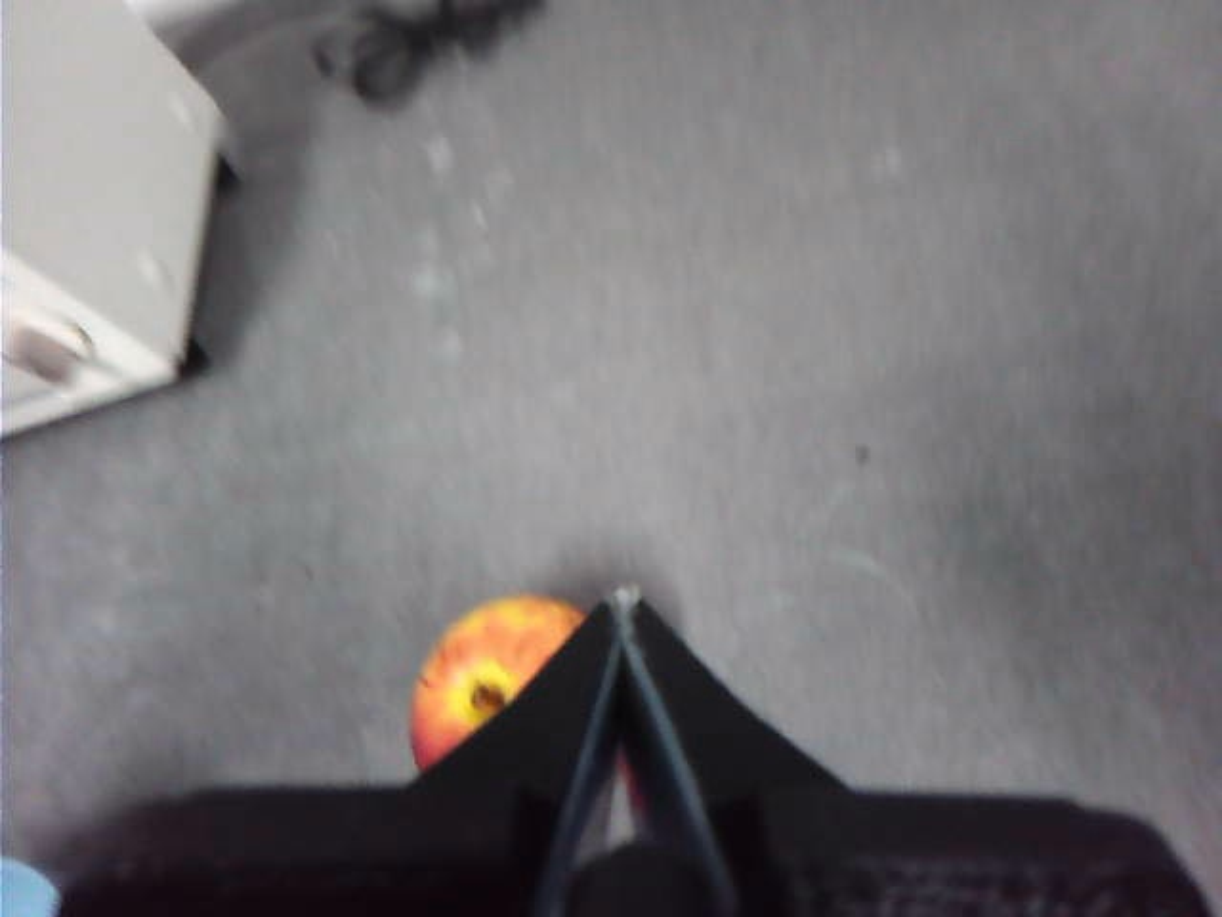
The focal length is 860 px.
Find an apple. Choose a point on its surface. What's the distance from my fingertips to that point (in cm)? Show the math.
Where the fingertips would meet: at (625, 621), depth ≈ 13.4 cm
Apple: at (495, 679), depth ≈ 27.4 cm
Ahead = object depth − fingertip depth = 27.4 − 13.4 = 14.0 cm
Right of the fingertips ≈ -4.1 cm
Down from the fingertips ≈ 4.5 cm
Distance = √(ahead² + right² + down²) = √(14.0² + (-4.1)² + 4.5²) = 15.3 cm
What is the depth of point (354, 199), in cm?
49.6
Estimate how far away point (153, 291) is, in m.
0.43
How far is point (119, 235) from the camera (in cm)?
41.5
